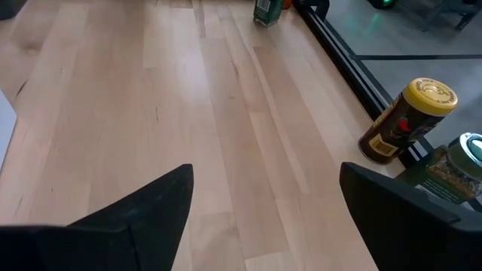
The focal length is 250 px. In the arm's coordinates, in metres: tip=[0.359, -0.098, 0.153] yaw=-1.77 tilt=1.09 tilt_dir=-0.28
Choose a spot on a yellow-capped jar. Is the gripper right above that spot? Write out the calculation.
Yellow-capped jar: at (425, 102)
Spot straight below the gripper: (224, 265)
Error right in the picture ≈ 0.188 m
Error up in the picture ≈ 0.134 m
Picture right, in the arm's axes = (cos(yaw), sin(yaw)) = (cos(-1.77), sin(-1.77)) = (-0.198, -0.980)
Picture up, in the arm's axes = (-sin(yaw), cos(yaw)) = (0.980, -0.198)
Move = error right × picture right + error up × picture up = 0.188 × (-0.198, -0.980) + 0.134 × (0.980, -0.198) = (0.094, -0.211) m
Goal = tip + move = (0.359, -0.098) + (0.094, -0.211) = (0.453, -0.309) m
Length of the move = √(0.094² + (-0.211)²) = 0.231 m
Lined up (within 0.02 m)? 0.231 ≥ 0.02, so no
